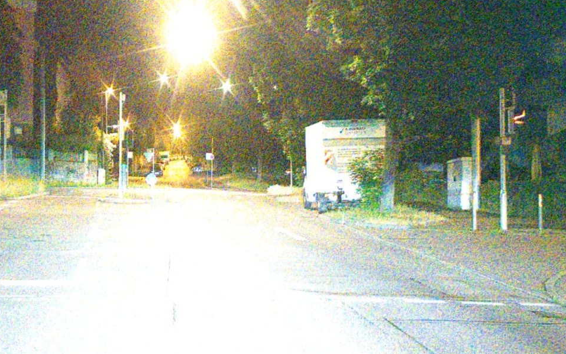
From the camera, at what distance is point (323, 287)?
12705 mm

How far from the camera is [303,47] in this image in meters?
43.3

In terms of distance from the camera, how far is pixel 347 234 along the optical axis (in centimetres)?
2365

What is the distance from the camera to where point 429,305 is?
36.6ft

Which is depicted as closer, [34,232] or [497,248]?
[497,248]

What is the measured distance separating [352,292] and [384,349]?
12.9 ft

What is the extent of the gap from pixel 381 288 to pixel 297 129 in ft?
109

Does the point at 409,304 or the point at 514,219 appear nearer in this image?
the point at 409,304

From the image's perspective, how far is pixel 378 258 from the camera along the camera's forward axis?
17.3m

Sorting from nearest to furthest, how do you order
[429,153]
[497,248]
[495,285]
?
[495,285]
[497,248]
[429,153]

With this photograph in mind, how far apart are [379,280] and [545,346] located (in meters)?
5.01

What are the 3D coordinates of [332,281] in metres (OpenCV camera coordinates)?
(0.69, 1.39, 13.43)

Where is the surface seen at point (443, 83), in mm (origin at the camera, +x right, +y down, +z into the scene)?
(4618, -2569, 27995)

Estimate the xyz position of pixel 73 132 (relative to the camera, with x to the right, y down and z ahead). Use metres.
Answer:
(-16.73, -3.40, 75.01)

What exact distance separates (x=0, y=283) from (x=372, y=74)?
1650 centimetres

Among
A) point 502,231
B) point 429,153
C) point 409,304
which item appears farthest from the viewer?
point 429,153

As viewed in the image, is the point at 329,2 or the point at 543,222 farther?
the point at 329,2

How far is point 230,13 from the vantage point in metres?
45.2

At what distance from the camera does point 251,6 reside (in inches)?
1746

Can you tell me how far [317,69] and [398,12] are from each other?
56.1ft

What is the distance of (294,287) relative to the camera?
497 inches

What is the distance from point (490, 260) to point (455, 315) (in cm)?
638

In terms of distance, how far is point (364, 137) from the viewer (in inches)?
1260
